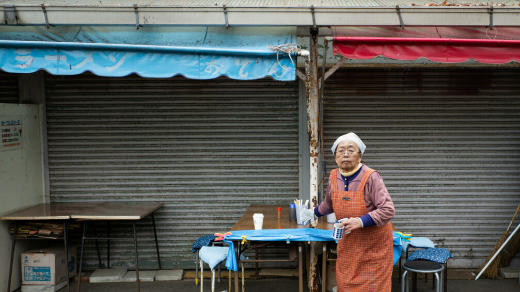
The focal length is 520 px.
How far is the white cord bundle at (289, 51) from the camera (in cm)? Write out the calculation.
Endpoints: (267, 47), (300, 47)
Actual size ≈ 32.4 cm
Size in the image = 300 - 267 = 33 px
Distance = focal length * actual size / size in the image = 520 * 32.4 / 33 = 510.5 cm
